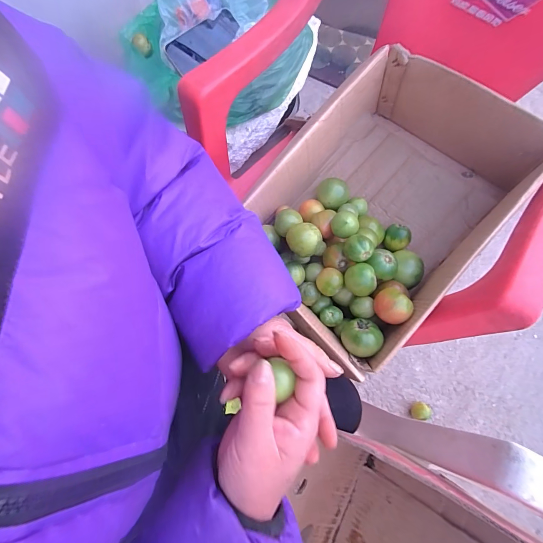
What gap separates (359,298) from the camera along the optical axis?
0.483 metres

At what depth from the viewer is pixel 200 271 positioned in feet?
0.918

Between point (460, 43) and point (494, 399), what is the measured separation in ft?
3.181

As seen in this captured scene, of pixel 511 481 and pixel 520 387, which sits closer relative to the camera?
pixel 511 481

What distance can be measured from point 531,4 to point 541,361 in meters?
0.993

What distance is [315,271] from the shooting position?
516 millimetres

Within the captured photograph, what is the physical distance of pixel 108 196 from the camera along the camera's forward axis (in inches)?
7.23

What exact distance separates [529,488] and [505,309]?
0.182m

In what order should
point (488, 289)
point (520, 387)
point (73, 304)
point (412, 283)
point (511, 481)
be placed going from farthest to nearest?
point (520, 387) > point (412, 283) > point (488, 289) > point (511, 481) > point (73, 304)

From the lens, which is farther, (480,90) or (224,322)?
(480,90)

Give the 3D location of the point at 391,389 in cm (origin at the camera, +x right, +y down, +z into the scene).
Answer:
(35.7, 35.0, 97.5)

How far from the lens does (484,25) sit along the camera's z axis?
0.499m

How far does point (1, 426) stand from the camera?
12.4 cm

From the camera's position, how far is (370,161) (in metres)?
0.605

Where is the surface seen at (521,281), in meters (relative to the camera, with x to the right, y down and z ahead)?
(0.309, 0.011, 0.403)

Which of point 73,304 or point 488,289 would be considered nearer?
point 73,304

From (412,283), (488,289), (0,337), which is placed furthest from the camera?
(412,283)

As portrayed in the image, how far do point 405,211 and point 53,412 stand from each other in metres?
0.587

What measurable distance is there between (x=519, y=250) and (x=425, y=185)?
0.202 meters

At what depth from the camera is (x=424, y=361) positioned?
3.295ft

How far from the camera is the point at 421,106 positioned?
55.5 centimetres

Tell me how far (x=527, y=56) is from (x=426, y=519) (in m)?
0.697

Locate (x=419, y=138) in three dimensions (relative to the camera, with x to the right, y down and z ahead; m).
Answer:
(0.282, -0.256, 0.607)
